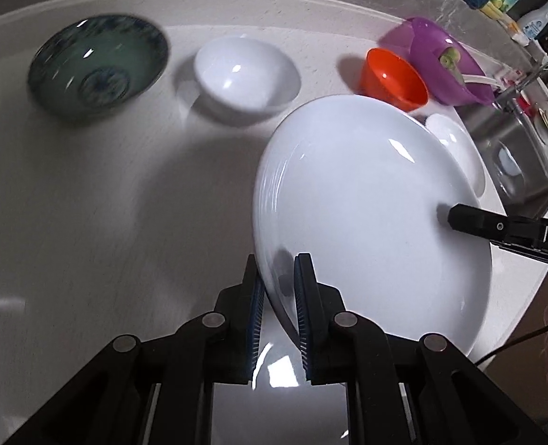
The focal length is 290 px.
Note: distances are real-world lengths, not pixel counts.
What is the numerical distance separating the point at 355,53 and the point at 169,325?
451 mm

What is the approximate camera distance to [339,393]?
0.218m

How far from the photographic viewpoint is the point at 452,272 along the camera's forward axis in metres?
0.163

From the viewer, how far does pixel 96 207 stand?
0.203 m

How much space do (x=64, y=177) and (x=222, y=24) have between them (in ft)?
0.898

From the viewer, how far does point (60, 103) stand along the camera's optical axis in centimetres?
20.7

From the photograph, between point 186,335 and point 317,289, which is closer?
point 186,335

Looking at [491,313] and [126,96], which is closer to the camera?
[126,96]

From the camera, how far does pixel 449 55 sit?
1.390ft

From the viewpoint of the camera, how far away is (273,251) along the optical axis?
11.6 centimetres

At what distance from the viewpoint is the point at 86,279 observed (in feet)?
0.601

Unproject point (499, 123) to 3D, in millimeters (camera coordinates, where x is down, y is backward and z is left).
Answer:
(-365, -814, -885)

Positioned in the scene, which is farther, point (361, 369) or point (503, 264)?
point (503, 264)

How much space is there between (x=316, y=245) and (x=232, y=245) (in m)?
0.108

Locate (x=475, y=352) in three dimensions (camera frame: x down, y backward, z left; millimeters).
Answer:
(185, -286, -265)

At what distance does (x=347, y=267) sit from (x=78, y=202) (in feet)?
0.693

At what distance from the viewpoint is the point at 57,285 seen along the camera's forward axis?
17.2 centimetres
